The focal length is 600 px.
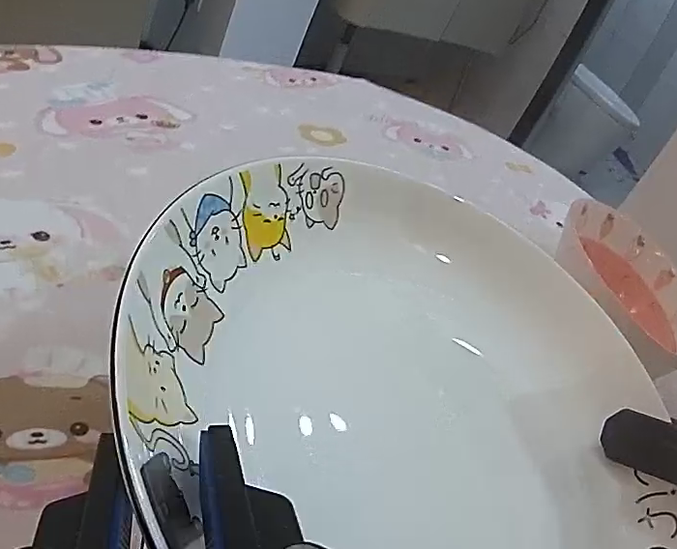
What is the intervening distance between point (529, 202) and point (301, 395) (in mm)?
347

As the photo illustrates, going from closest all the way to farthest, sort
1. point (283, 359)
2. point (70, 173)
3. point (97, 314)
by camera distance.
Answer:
point (283, 359)
point (97, 314)
point (70, 173)

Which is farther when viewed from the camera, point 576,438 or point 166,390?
point 576,438

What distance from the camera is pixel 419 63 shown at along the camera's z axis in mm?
2434

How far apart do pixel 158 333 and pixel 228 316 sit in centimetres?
3.3

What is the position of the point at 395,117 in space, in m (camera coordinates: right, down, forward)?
(0.049, -0.122, 0.459)

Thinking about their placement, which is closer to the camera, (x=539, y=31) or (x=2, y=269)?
(x=2, y=269)

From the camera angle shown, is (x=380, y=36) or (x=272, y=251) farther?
(x=380, y=36)

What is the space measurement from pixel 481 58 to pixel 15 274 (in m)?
2.301

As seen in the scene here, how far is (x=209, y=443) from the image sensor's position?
110mm

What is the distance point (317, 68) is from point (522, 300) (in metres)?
2.076

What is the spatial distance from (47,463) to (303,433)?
0.086 metres

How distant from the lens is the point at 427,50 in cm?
239.7

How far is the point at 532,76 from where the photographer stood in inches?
81.32

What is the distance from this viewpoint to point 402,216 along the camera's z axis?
225 mm

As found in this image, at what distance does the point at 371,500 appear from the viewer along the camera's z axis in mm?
166

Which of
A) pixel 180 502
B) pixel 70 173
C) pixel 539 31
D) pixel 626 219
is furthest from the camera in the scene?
pixel 539 31

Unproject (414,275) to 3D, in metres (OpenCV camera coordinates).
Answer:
(0.029, 0.000, 0.224)

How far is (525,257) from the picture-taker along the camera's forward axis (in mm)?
235

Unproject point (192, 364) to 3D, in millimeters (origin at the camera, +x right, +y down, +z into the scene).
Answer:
(-36, 23, 145)

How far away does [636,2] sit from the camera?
2.861m

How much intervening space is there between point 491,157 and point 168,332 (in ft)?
1.336

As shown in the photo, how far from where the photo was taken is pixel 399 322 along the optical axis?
0.694 ft
